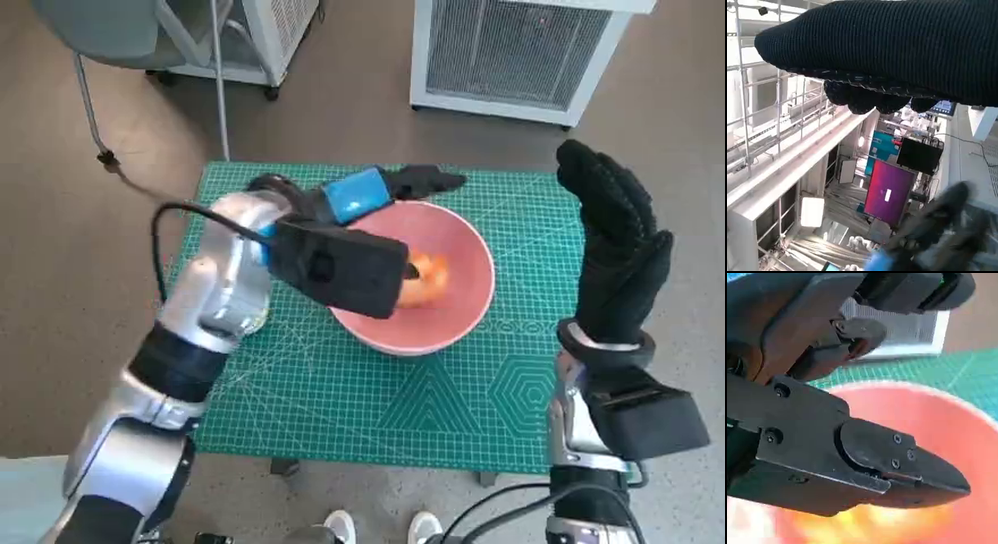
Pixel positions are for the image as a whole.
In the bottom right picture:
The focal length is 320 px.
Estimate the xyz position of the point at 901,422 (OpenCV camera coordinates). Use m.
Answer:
(0.034, 0.012, 0.287)

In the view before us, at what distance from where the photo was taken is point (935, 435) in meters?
0.28

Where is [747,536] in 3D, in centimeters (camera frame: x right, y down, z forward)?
(-6.9, 7.6, 19.0)

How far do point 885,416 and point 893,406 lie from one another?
1.2 cm

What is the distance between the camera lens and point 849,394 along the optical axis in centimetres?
27.5

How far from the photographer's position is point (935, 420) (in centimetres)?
27.4

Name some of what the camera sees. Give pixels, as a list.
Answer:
- bread (838, 532)

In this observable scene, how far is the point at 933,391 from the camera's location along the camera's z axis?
0.895 feet

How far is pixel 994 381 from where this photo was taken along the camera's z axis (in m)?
0.42

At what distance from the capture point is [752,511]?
7.85 inches

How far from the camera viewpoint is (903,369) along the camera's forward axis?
43.8 cm

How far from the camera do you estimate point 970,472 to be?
0.831 ft
